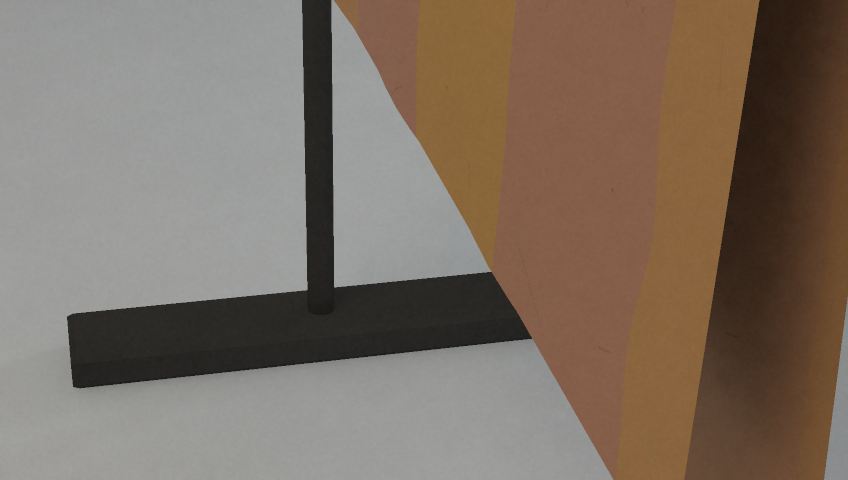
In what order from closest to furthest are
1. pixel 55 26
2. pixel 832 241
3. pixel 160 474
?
pixel 832 241, pixel 160 474, pixel 55 26

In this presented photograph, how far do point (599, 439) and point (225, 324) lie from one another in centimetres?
30.3

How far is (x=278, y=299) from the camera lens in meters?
0.52

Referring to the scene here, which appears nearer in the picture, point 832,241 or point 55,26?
point 832,241

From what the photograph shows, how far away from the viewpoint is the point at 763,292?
0.660 ft

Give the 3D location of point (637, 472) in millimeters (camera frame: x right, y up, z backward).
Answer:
(27, -29, -199)

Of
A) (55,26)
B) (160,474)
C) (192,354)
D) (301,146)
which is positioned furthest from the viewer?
(55,26)

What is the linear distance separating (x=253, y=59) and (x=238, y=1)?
0.279 ft

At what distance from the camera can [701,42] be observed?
0.568 feet

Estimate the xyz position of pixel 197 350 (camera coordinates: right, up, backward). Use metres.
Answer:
(-0.070, -0.034, -0.492)

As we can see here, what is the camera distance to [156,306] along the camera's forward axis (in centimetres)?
51.2

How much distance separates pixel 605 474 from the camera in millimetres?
455

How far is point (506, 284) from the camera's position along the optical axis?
252mm

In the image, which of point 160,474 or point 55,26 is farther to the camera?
point 55,26

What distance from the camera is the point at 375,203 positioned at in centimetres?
61.0

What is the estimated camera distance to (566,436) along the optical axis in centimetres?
47.2

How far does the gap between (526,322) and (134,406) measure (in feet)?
0.86

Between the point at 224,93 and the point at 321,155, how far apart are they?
0.23 metres

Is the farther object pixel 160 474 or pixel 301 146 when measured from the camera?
pixel 301 146

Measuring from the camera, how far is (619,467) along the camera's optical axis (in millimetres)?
206

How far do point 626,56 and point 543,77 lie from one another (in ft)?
0.11

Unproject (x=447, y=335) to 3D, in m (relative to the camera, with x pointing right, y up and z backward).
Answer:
(0.008, -0.031, -0.511)

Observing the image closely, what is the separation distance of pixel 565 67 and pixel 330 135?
27.0 centimetres
